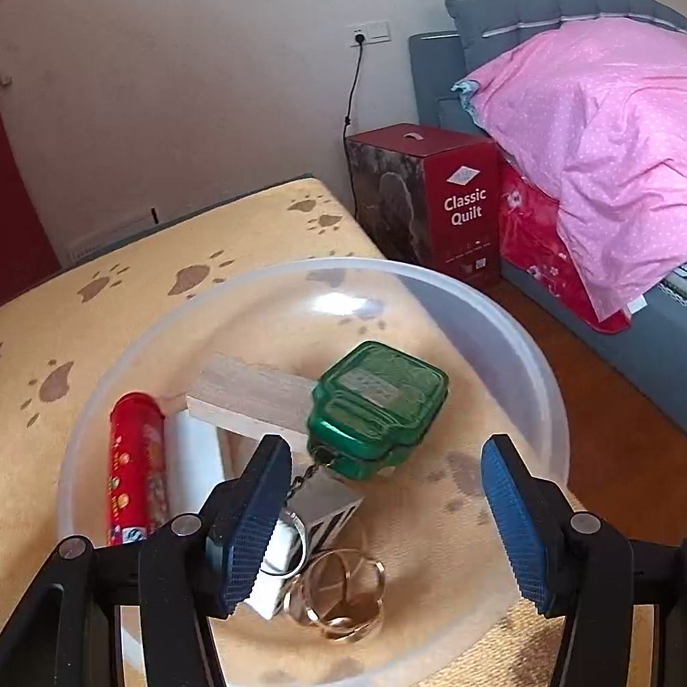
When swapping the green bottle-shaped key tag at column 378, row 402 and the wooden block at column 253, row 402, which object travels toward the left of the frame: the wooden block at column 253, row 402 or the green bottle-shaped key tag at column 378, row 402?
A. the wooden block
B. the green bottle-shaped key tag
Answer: B
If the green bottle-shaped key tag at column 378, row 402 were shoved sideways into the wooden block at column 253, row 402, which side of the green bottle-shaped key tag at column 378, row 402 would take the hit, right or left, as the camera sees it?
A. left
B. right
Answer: A
